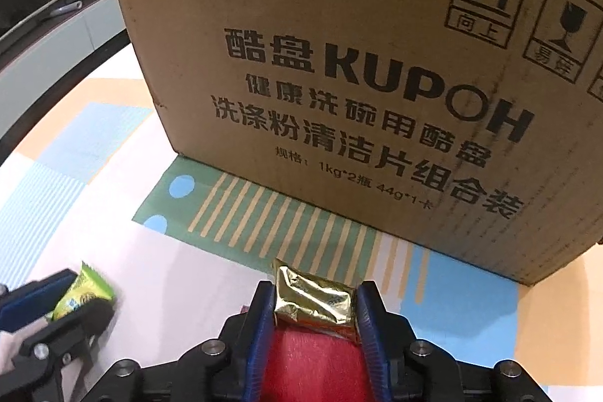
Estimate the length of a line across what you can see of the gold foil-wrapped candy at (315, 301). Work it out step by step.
Physical size ≈ 2.2 cm
Edge pixels: (306, 329), (324, 279)
Size in pixels = sqrt((324 - 306)^2 + (329 - 279)^2) = 53 px
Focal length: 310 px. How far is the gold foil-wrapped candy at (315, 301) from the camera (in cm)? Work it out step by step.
Distance from the camera = focal length * physical size / size in pixels = 310 * 2.2 / 53 = 12.9 cm
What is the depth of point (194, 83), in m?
0.122
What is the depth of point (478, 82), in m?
0.071
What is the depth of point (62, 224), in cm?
15.5
